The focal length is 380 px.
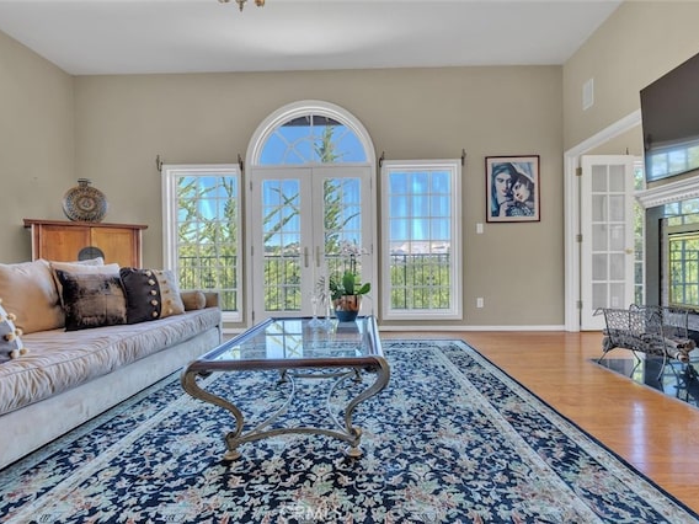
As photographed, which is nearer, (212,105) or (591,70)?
(591,70)

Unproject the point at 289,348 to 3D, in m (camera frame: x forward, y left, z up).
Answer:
(1.81, 0.28, -0.41)

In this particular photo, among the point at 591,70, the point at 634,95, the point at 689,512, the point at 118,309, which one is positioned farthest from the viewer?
the point at 591,70

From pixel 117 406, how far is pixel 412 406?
5.68ft

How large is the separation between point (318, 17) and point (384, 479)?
3745mm

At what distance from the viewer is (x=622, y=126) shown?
3.38 metres

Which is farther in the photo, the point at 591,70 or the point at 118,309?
the point at 591,70

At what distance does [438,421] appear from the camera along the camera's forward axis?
1.99 meters

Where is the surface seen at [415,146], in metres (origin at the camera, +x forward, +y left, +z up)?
(4.51, -0.78, 1.36)

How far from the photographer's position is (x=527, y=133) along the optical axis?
4.43m

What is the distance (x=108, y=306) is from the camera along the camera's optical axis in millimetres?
2591

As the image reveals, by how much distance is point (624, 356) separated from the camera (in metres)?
3.28

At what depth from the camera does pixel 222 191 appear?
4.75 m

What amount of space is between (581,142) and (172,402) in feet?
14.6

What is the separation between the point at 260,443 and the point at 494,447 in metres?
1.07

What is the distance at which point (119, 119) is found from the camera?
15.4 ft

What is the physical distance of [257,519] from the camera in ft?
4.18

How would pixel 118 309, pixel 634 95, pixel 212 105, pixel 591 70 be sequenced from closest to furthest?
pixel 118 309, pixel 634 95, pixel 591 70, pixel 212 105

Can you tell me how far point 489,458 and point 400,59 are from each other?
4119 mm

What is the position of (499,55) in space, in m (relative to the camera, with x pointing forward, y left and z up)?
(4.23, -1.68, 2.31)

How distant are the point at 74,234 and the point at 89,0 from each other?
2.05 metres

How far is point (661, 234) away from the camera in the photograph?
10.4 ft

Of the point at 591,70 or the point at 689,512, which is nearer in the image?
the point at 689,512
